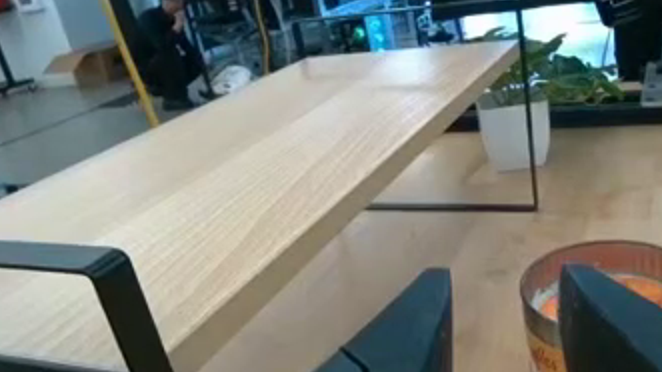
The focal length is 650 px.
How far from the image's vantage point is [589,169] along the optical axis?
58.4 centimetres

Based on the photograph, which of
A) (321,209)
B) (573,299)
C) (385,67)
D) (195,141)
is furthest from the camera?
(385,67)

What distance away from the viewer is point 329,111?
39.0 centimetres

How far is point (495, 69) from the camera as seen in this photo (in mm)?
424

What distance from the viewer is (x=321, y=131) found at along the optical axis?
35.1 centimetres

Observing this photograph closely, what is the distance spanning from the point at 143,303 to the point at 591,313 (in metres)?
0.120

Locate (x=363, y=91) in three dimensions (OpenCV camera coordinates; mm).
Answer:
(22, -62, 423)

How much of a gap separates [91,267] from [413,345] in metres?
0.114

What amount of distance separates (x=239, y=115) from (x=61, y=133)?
4529 millimetres

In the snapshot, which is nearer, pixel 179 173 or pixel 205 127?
pixel 179 173

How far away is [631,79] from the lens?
0.870 metres

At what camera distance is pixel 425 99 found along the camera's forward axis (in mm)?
373

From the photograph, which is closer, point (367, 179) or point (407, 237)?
point (367, 179)

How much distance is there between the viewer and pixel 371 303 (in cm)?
46.0

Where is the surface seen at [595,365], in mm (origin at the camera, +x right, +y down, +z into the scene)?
(35, 24, 82)

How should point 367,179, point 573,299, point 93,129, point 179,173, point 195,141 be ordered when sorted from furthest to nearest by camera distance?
point 93,129 > point 195,141 > point 179,173 > point 367,179 > point 573,299

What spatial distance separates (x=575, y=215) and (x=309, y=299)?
22.1cm

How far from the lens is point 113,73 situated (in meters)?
5.680

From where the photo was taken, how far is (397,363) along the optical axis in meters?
0.071

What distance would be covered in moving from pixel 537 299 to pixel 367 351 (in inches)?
8.45

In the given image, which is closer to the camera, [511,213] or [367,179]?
[367,179]

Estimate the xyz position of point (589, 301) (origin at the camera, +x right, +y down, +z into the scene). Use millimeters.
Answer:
(35, 16, 85)

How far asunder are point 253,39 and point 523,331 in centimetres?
433.2
